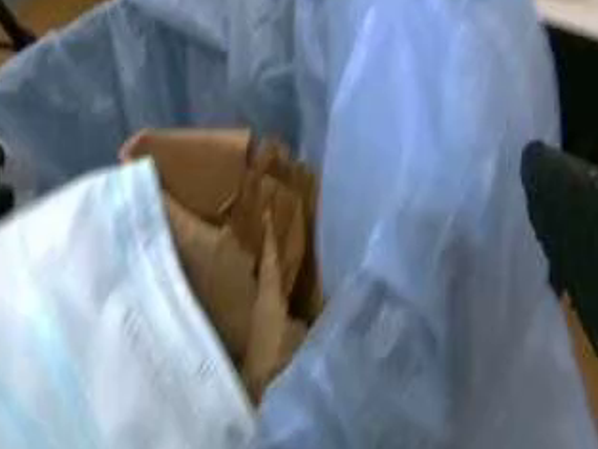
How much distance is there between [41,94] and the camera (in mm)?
281

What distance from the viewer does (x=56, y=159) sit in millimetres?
292

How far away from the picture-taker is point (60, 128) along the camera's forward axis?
28.8cm

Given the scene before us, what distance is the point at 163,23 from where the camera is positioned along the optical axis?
0.881 feet

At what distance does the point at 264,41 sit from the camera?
0.796 ft

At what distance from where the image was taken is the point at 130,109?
288mm
